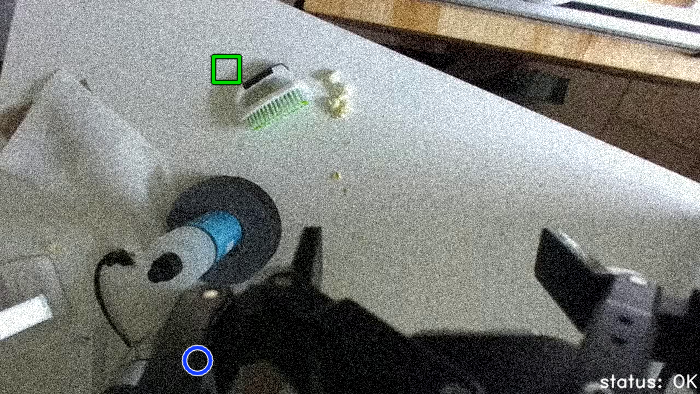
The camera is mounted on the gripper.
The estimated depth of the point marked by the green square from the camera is 58 cm.
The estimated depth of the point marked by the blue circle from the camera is 8 cm.
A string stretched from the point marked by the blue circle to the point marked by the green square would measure 56 cm.
